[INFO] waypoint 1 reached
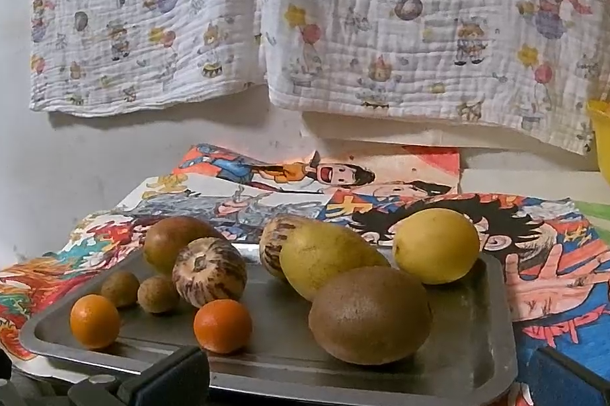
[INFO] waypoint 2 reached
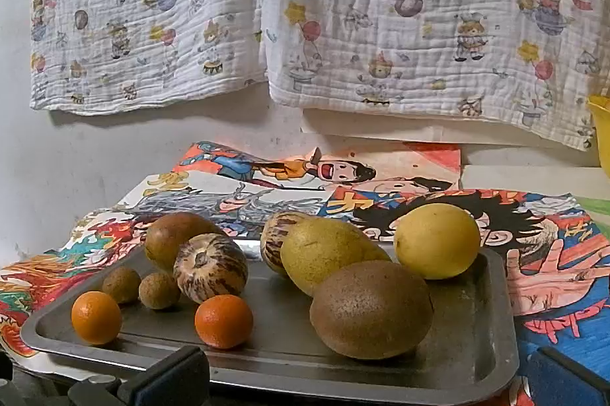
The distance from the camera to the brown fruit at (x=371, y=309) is 24.0cm.
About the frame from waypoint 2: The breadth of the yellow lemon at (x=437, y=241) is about 6.1cm.
